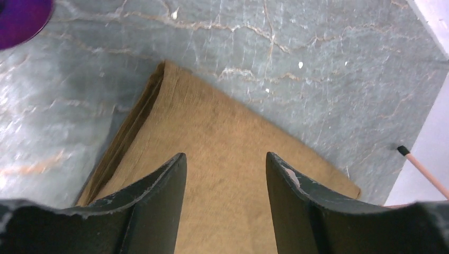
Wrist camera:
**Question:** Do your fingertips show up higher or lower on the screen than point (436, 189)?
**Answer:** Higher.

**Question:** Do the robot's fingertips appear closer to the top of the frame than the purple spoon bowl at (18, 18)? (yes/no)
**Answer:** No.

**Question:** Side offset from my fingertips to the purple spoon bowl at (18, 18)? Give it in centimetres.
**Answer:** 10.4 left

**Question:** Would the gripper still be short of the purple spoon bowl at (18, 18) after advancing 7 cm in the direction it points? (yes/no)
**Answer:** No.

